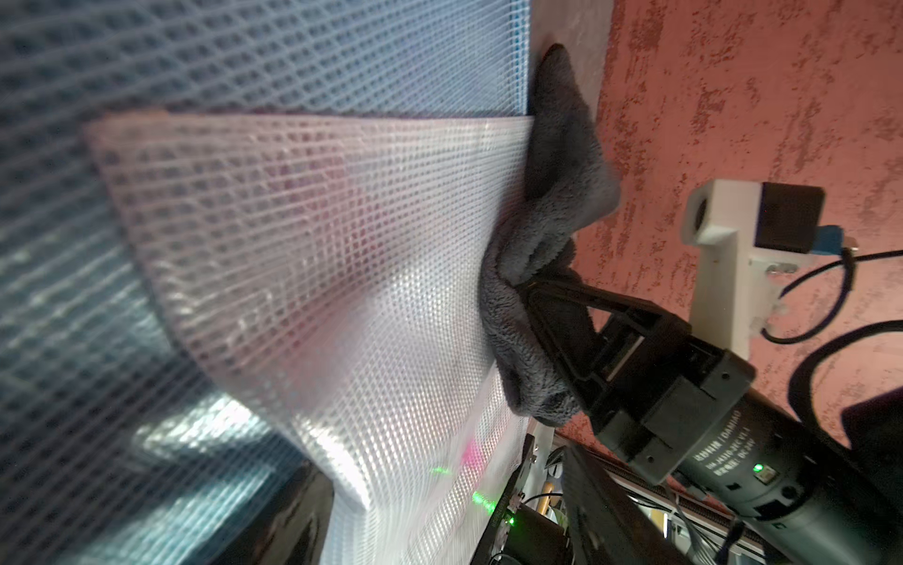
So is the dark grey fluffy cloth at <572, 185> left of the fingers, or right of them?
right
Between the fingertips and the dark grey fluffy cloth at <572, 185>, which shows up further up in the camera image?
the dark grey fluffy cloth at <572, 185>
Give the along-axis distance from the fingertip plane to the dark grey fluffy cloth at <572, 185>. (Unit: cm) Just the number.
10.2
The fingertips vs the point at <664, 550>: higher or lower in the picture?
higher
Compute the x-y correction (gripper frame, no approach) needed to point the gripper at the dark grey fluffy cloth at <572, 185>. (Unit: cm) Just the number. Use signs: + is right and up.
(6.3, 5.6)
